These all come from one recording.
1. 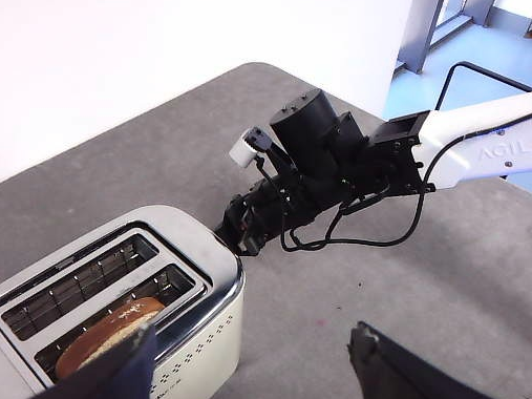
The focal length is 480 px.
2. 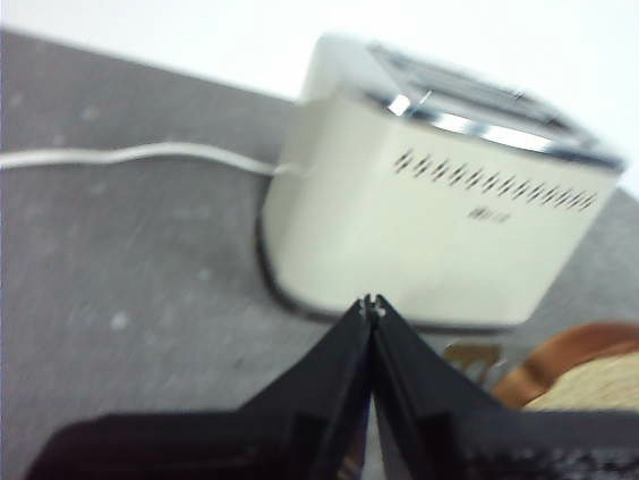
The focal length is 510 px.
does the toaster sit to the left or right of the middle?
right

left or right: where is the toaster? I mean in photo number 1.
left

